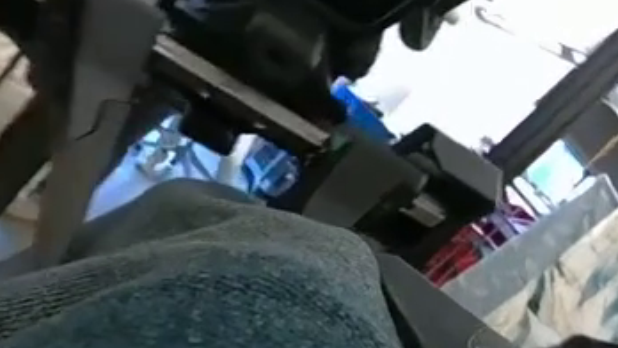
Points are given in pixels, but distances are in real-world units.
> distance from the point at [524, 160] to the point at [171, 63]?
45.1 centimetres
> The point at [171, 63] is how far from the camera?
17.4 centimetres
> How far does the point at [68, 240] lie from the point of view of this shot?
16.0 centimetres
